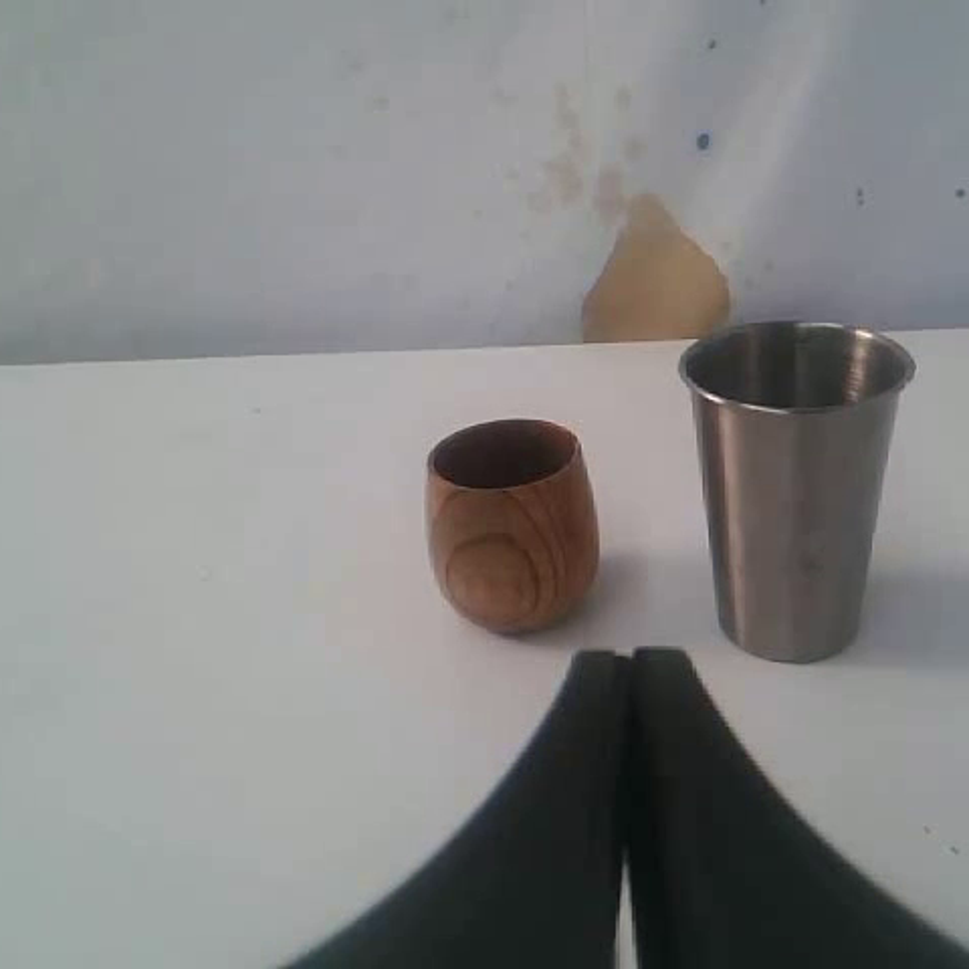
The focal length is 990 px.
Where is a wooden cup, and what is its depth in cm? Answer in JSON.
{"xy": [509, 495], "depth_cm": 37.8}
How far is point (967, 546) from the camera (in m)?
0.46
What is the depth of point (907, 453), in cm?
54.8
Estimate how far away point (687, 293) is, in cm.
71.1
